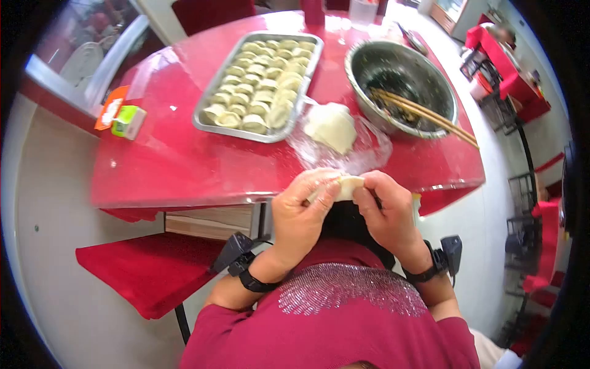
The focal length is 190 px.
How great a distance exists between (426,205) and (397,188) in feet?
2.061

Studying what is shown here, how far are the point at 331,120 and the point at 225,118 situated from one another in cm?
19.5

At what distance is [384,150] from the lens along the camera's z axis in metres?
0.292

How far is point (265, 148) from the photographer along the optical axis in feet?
1.075

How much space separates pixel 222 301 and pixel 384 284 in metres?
0.237

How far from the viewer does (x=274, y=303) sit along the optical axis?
0.671ft

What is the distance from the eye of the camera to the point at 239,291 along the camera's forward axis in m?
0.242

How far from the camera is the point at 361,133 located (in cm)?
31.3

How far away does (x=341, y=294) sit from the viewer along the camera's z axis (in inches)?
7.66

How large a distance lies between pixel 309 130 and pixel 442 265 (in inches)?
11.94

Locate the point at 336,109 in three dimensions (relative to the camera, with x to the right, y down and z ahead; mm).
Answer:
(83, -139, 304)

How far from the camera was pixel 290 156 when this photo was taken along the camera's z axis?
324 millimetres

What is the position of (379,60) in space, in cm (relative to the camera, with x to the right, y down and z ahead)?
(19.8, -28.3, 30.8)

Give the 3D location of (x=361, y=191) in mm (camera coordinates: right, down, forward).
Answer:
(78, 2, 192)

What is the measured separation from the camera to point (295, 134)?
0.312 metres

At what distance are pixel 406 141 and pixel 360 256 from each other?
0.257m

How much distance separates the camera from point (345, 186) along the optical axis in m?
0.195
